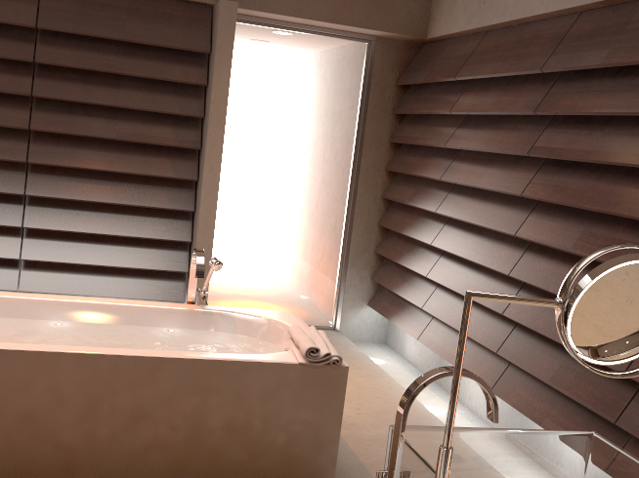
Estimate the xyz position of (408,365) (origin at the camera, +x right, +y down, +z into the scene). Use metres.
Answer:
(0.57, 0.81, 5.53)

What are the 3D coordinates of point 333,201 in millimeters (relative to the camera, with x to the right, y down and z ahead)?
(96, -253, 5869)

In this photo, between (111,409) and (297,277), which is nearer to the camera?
(111,409)

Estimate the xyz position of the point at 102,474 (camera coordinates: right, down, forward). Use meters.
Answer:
(-0.74, 0.80, 2.92)

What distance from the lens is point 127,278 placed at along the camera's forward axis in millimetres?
5297

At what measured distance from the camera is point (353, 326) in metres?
6.00

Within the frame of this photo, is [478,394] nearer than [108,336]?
No

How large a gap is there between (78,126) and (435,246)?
2.17m

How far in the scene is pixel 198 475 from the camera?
9.85 feet

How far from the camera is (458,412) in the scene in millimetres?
4640

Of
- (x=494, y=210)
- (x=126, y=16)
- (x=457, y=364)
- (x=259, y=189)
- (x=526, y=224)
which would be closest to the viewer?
(x=457, y=364)

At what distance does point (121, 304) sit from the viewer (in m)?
3.67

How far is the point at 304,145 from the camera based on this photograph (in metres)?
5.77

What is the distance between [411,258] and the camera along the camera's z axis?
534 cm

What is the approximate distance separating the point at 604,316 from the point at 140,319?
2.77 meters

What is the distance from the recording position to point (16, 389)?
2808mm

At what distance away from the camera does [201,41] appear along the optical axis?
518 centimetres

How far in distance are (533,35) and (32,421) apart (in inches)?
115

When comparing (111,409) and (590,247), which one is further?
(590,247)

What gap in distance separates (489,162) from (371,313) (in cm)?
183

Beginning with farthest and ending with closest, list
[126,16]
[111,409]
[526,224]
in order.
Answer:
1. [126,16]
2. [526,224]
3. [111,409]

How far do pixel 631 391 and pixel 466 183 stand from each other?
1699mm

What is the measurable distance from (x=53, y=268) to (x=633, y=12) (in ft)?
11.4
